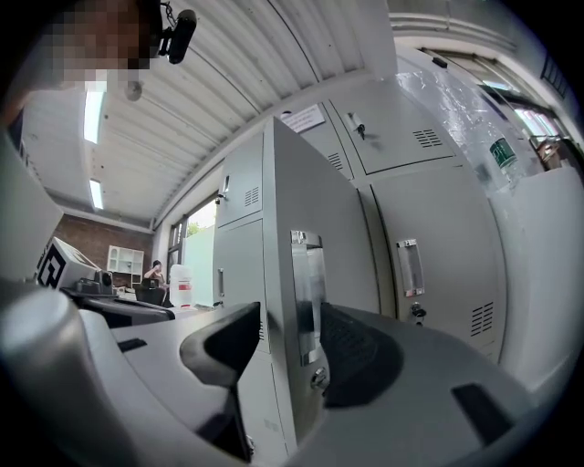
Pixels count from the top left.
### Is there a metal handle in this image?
yes

